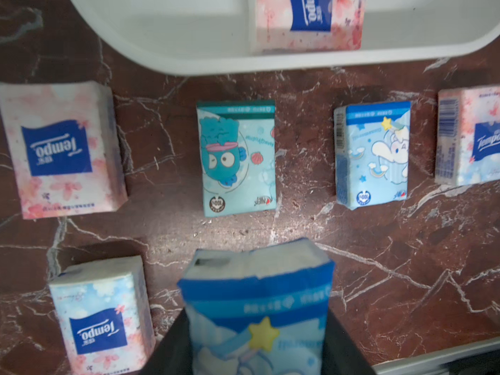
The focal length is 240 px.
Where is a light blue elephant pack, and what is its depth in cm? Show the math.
Location: (256, 296)
Edges: (186, 312), (327, 312)
Apparent span = 327 − 186 = 141 px
Actual span ≈ 4.3 cm
Distance = focal length × actual span / apparent span = 240 × 4.3 / 141 = 7.3 cm
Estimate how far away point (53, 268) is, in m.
0.18
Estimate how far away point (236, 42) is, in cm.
16.8
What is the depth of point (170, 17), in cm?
15.9
